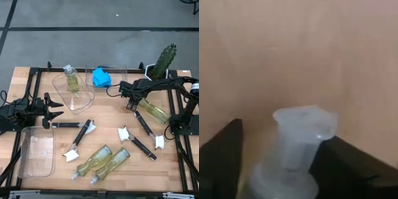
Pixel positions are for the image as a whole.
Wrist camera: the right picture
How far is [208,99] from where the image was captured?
0.093 m

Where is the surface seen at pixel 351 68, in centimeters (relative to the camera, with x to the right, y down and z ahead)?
(2.5, -1.5, 12.2)

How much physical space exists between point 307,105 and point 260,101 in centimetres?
2.4

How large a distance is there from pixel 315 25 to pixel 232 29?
1.47 inches

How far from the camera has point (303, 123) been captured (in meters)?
0.086

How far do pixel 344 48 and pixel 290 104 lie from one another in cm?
3.7

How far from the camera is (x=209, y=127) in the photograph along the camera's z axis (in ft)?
0.316

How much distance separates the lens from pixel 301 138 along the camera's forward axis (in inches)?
3.15

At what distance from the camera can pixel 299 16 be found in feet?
0.332

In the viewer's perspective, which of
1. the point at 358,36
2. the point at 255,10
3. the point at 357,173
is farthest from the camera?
the point at 358,36

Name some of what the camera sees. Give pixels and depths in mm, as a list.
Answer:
- pump cap [303,125]: 85 mm

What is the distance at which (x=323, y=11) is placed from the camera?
0.106 meters

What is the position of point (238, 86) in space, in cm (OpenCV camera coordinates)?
(-2.6, -0.6, 9.7)

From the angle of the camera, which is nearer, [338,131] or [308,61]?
[308,61]

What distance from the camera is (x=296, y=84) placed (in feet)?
0.362

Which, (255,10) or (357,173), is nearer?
(357,173)

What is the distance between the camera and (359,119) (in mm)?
135
